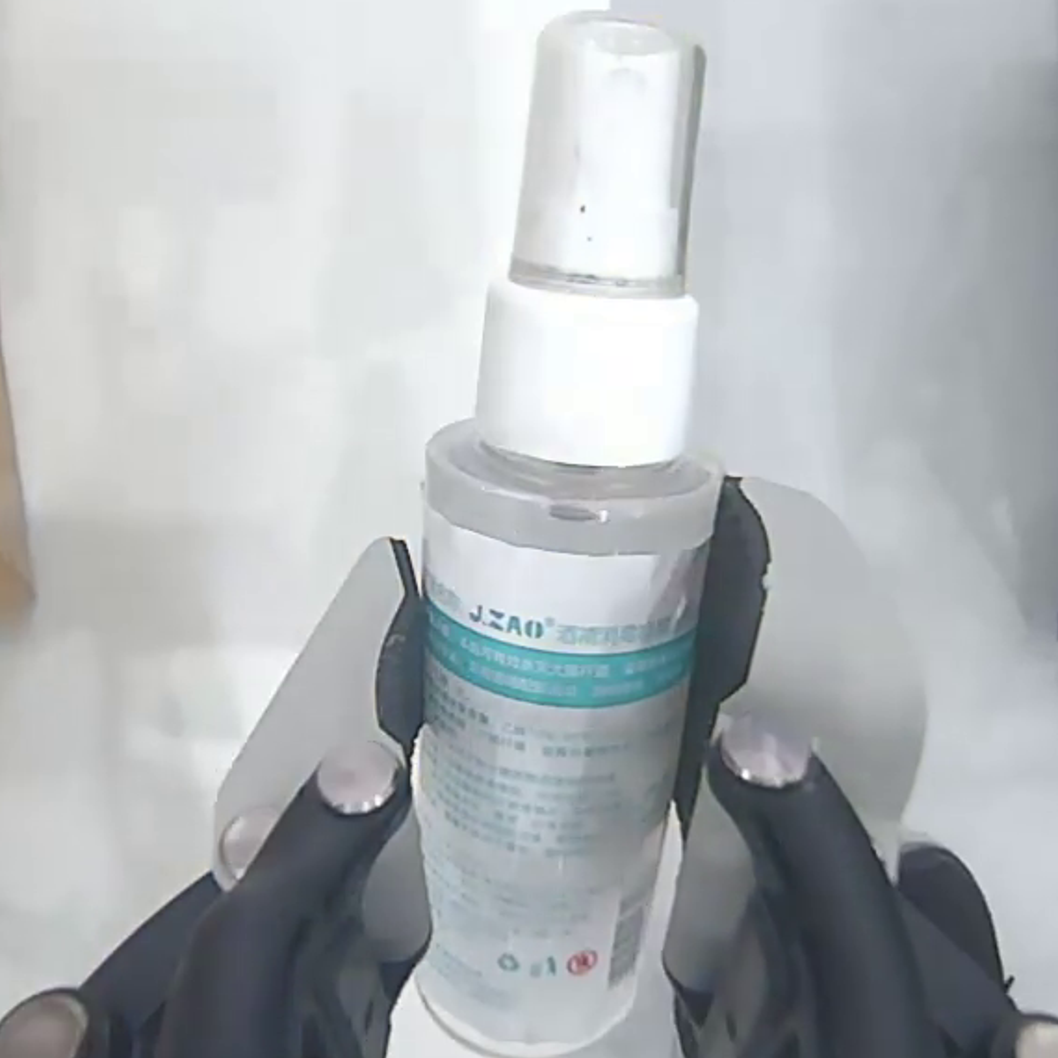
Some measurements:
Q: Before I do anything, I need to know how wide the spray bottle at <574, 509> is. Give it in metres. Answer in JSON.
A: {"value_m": 0.03}
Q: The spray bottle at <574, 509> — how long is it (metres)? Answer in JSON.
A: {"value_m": 0.13}
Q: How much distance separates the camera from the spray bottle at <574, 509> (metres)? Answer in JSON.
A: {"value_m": 0.10}
